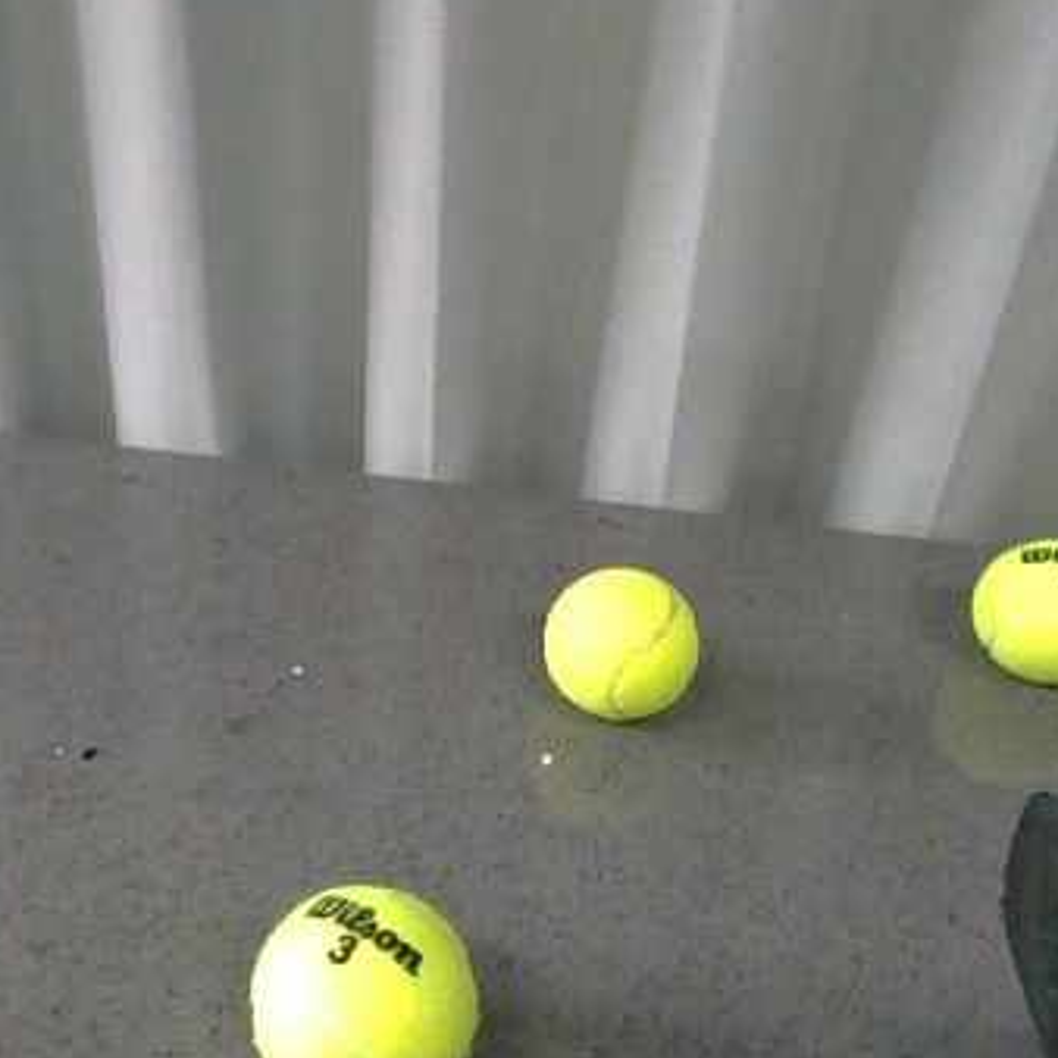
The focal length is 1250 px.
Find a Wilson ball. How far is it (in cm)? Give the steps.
Position in the image: (364, 1003)
Opposite edges: (253, 1029), (474, 974)
Span in the image = √((474 - 253)² + (1029 - 974)²) = 228 px
True span ≈ 6.7 cm
Depth = focal length × true span / span in the image = 1250 × 6.7 / 228 = 36.7 cm
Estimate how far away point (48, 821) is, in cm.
48.8
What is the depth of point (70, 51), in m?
0.664
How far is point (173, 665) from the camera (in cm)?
58.3
